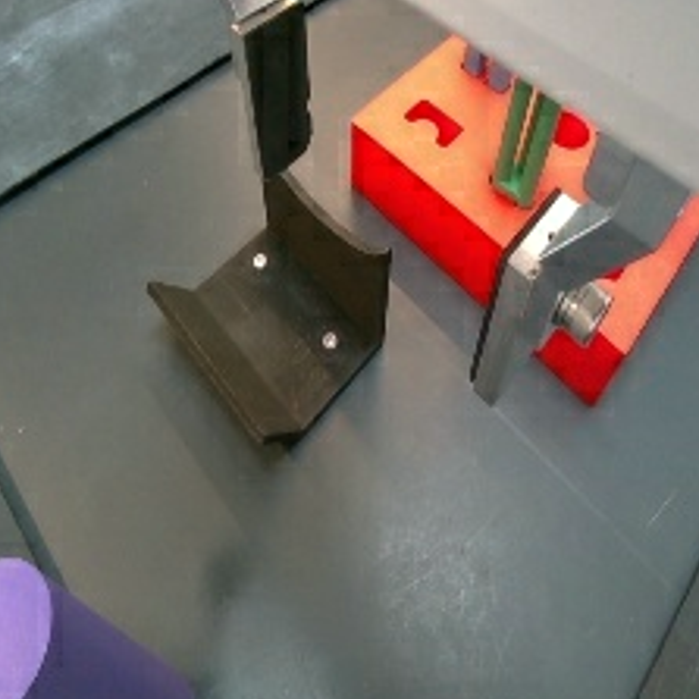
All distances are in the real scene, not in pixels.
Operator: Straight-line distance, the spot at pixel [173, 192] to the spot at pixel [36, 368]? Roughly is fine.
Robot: About 15cm, straight-line.
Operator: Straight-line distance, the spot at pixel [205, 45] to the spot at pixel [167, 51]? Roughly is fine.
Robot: About 4cm, straight-line.
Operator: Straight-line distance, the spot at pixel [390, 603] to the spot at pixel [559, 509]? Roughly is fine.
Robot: About 11cm, straight-line.
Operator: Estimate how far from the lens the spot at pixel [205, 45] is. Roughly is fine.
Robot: Estimated at 47cm.
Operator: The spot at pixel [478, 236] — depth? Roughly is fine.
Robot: Around 33cm.
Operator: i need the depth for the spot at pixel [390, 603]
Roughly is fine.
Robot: Around 27cm.
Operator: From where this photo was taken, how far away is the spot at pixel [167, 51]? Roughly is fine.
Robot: Looks like 46cm.
